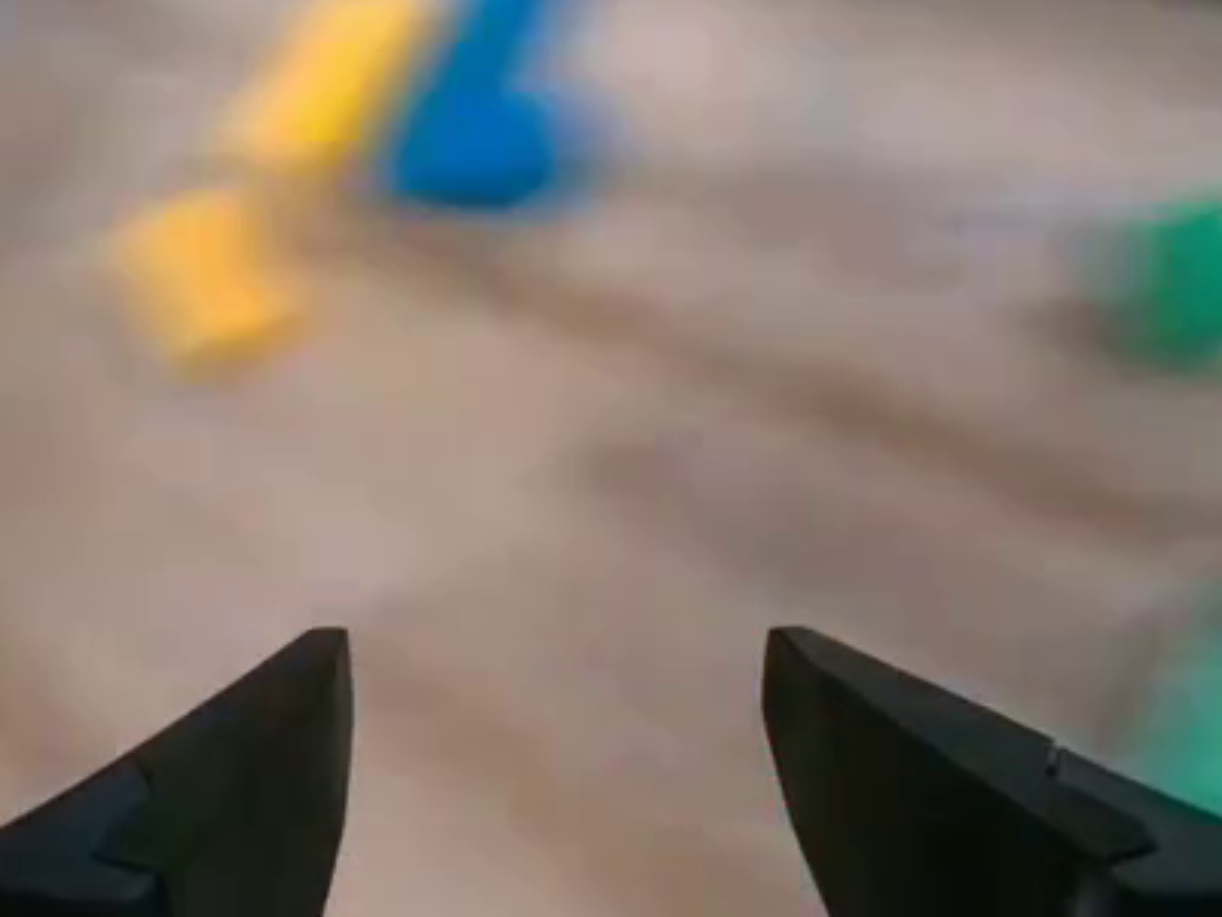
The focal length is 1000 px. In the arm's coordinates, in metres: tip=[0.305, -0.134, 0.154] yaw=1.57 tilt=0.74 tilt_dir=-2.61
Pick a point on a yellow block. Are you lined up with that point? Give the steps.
Yellow block: at (197, 255)
Where the gripper would land, going straight down: (790, 726)
Error right in the image ≈ -0.190 m
Error up in the image ≈ 0.166 m
Image right, in the arm's axes = (cos(yaw), sin(yaw)) = (cos(1.57), sin(1.57)) = (0.001, 1.000)
Image up, in the arm's axes = (-sin(yaw), cos(yaw)) = (-1.000, 0.001)
Move = error right × image right + error up × image up = -0.190 × (0.001, 1.000) + 0.166 × (-1.000, 0.001) = (-0.166, -0.190) m
New position = tip + move = (0.305, -0.134) + (-0.166, -0.190) = (0.139, -0.324) m
Length of the move = √((-0.166)² + (-0.190)²) = 0.252 m
Lined up (within 0.02 m)? 0.252 ≥ 0.02, so no
